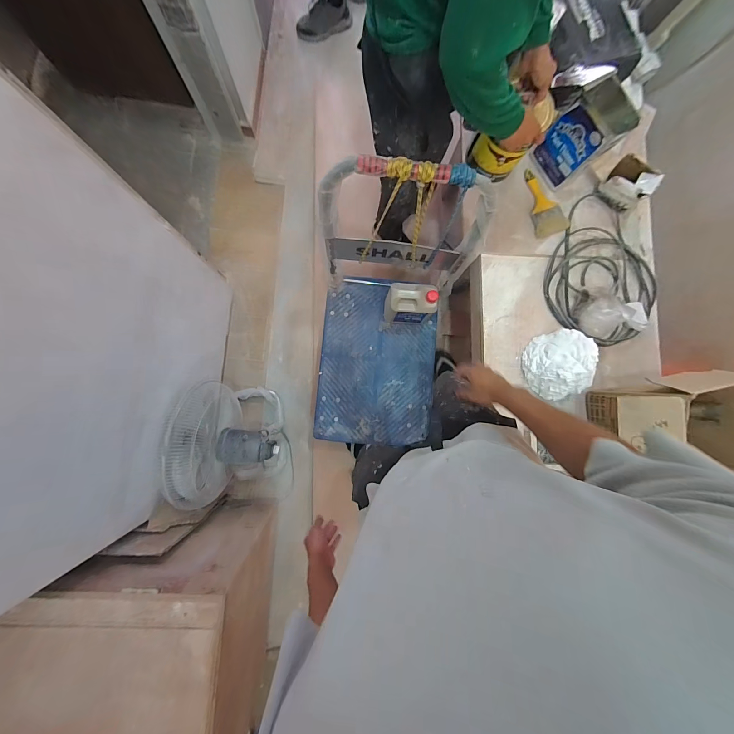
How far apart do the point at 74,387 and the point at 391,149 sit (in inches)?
37.87

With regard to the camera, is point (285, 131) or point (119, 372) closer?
point (119, 372)

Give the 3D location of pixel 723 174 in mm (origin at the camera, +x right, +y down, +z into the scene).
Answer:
(1106, -597, 1001)

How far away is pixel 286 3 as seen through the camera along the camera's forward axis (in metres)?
1.50

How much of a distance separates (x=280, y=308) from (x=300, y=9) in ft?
4.53

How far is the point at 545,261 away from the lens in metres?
1.05

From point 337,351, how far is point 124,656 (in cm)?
100.4

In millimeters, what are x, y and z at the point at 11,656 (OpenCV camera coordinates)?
(-680, 553, 620)

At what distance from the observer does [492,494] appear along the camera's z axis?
12.07 inches

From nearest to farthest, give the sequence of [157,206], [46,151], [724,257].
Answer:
1. [46,151]
2. [724,257]
3. [157,206]

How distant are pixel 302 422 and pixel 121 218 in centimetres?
97.3

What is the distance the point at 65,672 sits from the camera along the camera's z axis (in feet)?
2.08

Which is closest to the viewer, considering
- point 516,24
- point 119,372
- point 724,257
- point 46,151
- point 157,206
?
point 516,24

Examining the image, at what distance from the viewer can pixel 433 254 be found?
3.312ft

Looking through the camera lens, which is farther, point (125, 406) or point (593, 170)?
point (593, 170)

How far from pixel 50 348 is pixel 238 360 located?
0.85m

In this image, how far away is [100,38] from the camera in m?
1.31

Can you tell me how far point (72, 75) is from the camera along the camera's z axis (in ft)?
4.41

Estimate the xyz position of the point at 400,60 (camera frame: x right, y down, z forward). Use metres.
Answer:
(0.063, -0.580, 0.610)

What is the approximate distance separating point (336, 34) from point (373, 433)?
1830mm

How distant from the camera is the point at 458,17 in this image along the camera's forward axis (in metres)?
0.46

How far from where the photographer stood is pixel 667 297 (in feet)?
3.89
